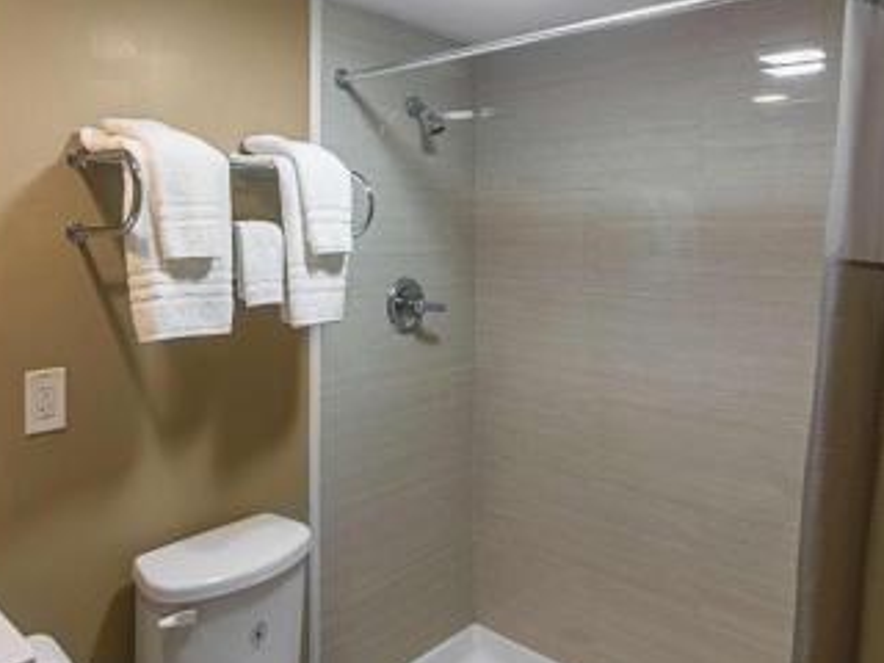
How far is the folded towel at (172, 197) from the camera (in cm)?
157.5
